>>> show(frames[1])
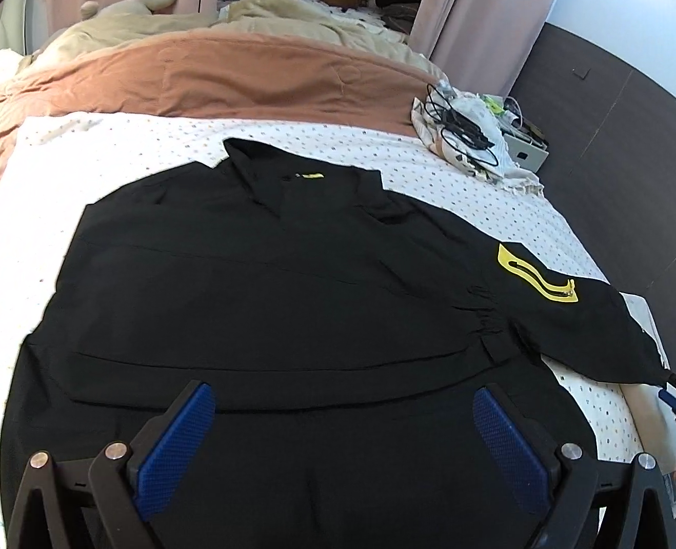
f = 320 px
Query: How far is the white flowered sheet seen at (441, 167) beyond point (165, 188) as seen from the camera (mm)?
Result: Approximately 242 mm.
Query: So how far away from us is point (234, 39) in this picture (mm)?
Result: Approximately 493 mm.
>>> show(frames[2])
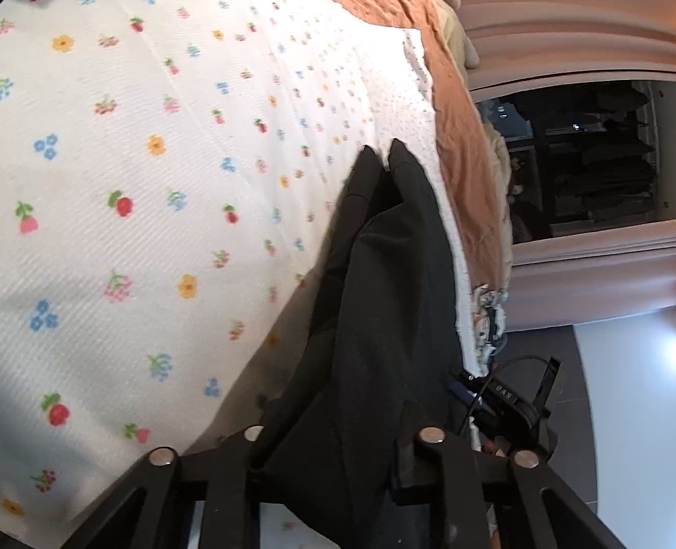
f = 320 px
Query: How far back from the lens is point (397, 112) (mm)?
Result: Approximately 495 mm.
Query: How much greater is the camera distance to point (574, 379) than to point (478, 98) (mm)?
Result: Approximately 214 mm.
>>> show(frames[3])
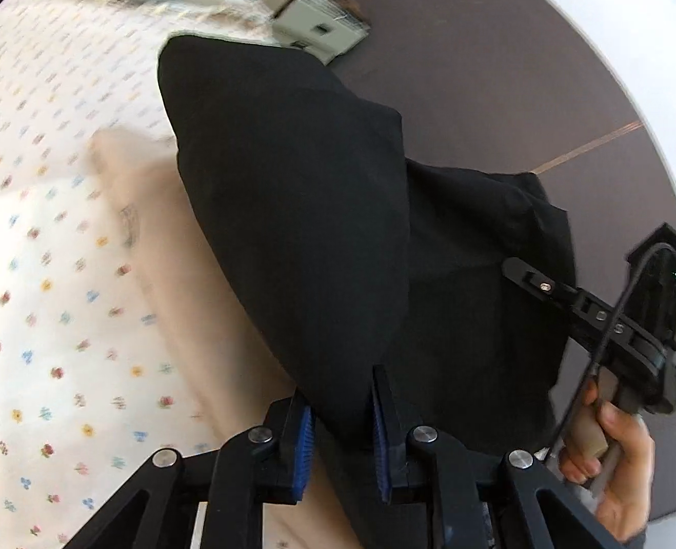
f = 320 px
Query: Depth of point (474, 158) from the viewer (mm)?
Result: Approximately 943 mm.
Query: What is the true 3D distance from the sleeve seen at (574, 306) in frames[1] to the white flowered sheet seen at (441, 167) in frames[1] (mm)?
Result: Approximately 366 mm.
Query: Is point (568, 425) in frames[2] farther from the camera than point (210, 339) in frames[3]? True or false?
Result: True.
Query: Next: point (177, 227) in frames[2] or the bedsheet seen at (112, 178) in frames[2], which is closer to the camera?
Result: The bedsheet seen at (112, 178) in frames[2].
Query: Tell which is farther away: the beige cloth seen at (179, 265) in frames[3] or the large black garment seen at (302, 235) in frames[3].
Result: The beige cloth.
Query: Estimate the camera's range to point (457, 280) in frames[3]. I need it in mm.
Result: Approximately 196 mm.
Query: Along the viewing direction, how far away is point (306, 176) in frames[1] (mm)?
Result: Approximately 436 mm.
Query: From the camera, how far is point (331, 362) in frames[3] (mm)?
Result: Approximately 97 mm.
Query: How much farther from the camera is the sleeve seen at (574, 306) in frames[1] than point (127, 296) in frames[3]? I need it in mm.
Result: 218 mm.
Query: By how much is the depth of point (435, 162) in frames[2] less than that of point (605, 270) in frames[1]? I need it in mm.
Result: 280 mm.
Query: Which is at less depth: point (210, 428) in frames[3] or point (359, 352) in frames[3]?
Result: Point (359, 352) in frames[3].
